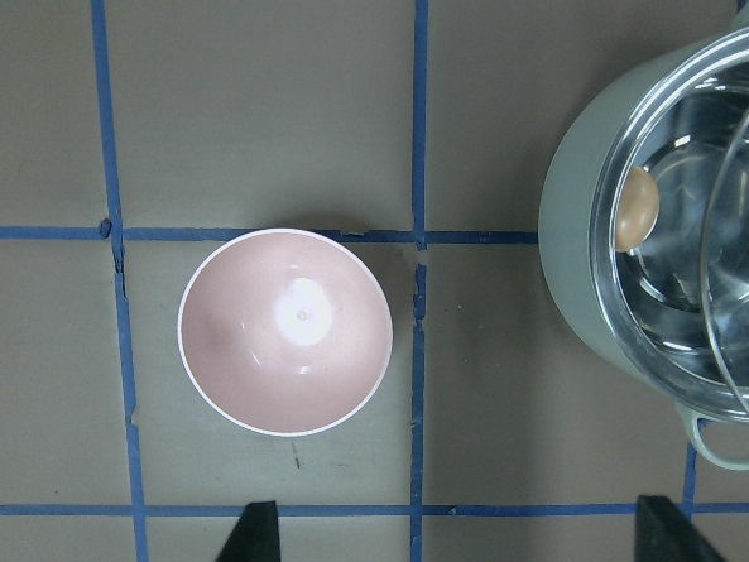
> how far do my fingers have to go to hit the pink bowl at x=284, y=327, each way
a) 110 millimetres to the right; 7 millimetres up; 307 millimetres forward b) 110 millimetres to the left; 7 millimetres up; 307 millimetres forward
b
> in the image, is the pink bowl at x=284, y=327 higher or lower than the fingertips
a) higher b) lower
a
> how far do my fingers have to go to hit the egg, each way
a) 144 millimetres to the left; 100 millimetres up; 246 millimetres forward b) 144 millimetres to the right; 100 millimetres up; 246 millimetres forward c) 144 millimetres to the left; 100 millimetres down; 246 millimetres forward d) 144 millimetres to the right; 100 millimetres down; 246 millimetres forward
b
